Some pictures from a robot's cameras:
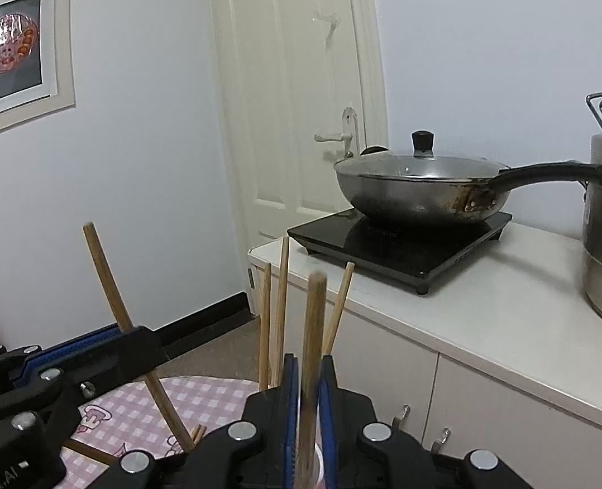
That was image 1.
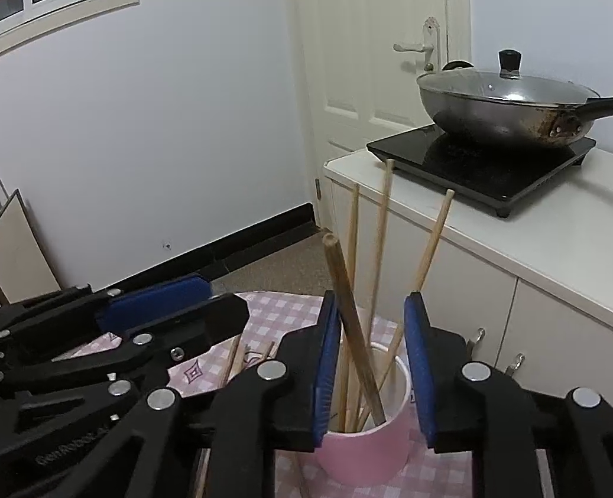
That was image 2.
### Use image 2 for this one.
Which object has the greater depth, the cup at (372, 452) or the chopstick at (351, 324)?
the cup

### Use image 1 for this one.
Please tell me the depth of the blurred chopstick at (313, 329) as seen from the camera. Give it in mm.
108 millimeters

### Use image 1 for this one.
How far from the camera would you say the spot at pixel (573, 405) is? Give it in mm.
221 millimeters

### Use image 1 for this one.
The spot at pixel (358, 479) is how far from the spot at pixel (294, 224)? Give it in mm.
1330 millimeters

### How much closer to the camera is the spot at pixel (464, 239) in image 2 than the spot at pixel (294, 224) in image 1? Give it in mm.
976 millimeters

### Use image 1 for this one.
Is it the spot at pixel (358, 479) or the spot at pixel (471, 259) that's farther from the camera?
the spot at pixel (471, 259)

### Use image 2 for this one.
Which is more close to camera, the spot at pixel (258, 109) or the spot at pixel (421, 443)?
the spot at pixel (421, 443)

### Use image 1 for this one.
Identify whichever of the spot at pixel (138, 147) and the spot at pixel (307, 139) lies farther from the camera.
the spot at pixel (138, 147)

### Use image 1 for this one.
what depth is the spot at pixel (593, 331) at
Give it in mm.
297 millimeters

